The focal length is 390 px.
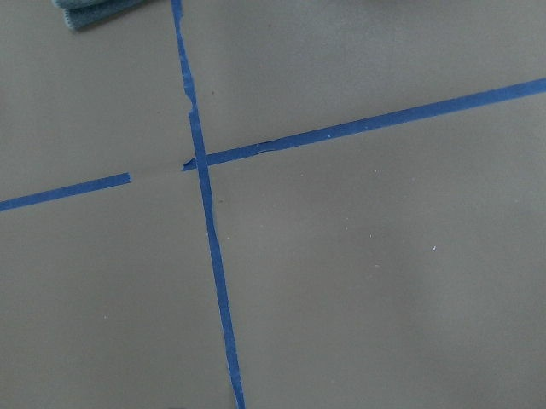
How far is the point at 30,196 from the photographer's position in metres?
0.391

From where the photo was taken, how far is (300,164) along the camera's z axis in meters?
0.327

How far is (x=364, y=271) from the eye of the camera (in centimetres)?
31.4

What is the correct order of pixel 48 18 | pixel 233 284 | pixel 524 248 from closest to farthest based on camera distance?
1. pixel 524 248
2. pixel 233 284
3. pixel 48 18

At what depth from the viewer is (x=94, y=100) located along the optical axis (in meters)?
0.375

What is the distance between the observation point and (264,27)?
33.6 centimetres

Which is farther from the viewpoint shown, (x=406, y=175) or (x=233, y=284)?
(x=233, y=284)

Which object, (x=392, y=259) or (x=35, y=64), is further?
(x=35, y=64)

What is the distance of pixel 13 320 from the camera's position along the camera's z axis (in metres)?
0.394

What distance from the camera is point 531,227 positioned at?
28.6cm

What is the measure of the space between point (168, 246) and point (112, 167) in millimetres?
93

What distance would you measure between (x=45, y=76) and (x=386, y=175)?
0.340 m

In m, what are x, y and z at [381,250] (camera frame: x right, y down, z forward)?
(0.085, 0.038, 0.311)

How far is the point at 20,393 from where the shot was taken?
0.391 m

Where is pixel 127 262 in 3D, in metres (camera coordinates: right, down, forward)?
(-0.135, 0.054, 0.364)

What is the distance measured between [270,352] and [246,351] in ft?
0.069

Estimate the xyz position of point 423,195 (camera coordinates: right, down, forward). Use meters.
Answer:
(0.115, -0.006, 0.304)

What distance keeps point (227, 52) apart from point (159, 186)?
13.3 centimetres

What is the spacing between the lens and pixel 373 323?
31.1 cm

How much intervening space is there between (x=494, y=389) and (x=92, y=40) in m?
0.455

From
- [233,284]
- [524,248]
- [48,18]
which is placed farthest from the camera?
[48,18]

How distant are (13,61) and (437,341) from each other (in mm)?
473
